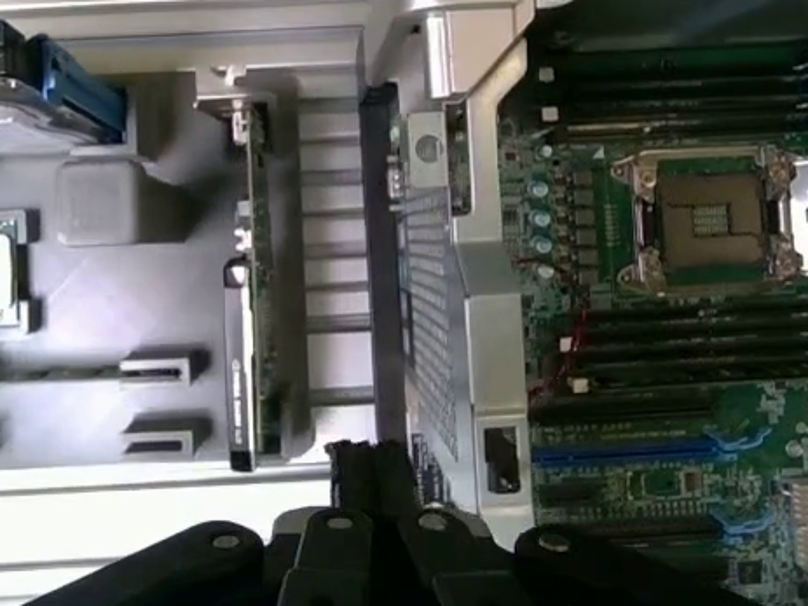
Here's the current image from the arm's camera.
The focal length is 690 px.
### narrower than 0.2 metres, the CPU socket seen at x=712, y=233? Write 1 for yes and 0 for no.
1

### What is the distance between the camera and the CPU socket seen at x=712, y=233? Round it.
approximately 0.36 metres

